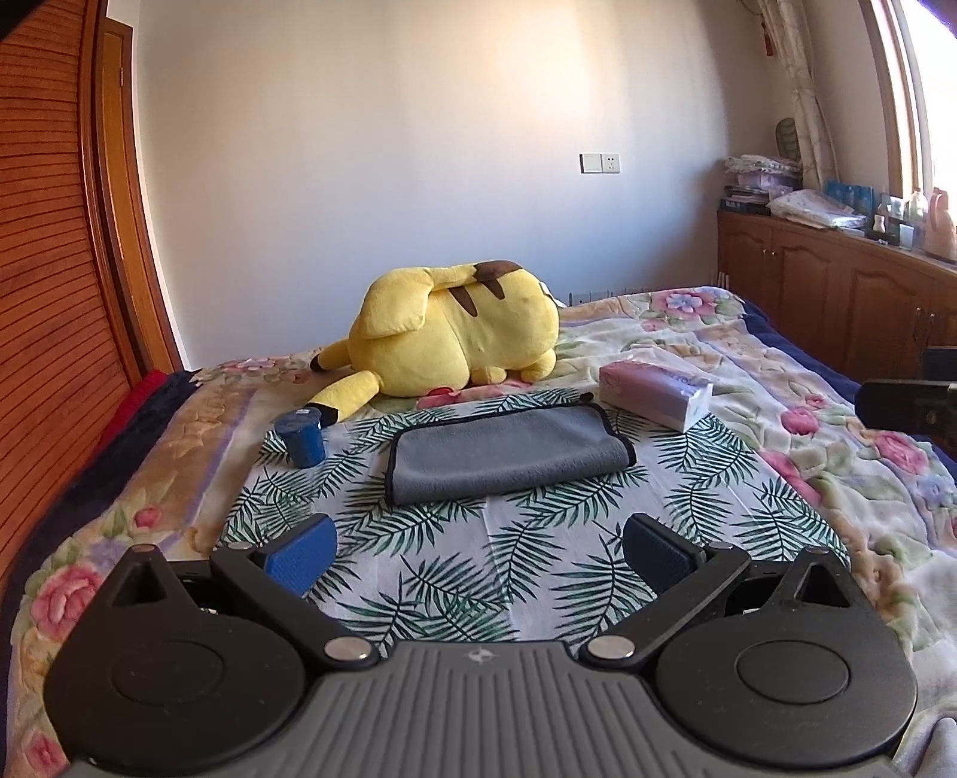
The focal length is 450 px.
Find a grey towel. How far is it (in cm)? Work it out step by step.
Pixel: (536, 447)
Edge pixels: (388, 469), (620, 436)
Size in the image = sqrt((620 - 388)^2 + (469 - 436)^2) = 234 px
True size: about 28.4 cm
Depth = focal length * true size / size in the image = 450 * 28.4 / 234 = 54.6 cm
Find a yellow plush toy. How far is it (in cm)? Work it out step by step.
Pixel: (430, 328)
Edge pixels: (414, 267), (439, 387)
Size in the image = sqrt((439 - 414)^2 + (387 - 267)^2) = 123 px
True size: about 21.7 cm
Depth = focal length * true size / size in the image = 450 * 21.7 / 123 = 79.4 cm
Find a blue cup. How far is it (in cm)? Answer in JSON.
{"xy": [297, 428], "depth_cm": 54.9}
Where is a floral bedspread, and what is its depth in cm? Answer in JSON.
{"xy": [759, 392], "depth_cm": 67.2}
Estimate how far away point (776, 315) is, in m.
1.45
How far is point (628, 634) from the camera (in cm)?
6.3
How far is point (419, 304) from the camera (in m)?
0.72
